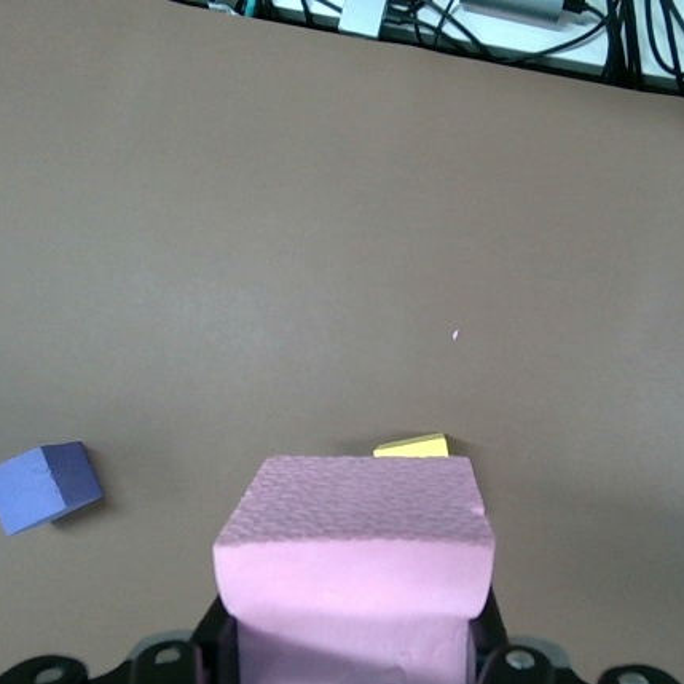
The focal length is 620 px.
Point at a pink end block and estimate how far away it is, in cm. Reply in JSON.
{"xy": [353, 558], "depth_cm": 13.1}
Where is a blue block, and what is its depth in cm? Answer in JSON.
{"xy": [48, 482], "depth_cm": 52.5}
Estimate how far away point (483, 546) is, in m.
0.132
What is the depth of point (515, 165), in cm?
56.9
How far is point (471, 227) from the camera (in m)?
0.570
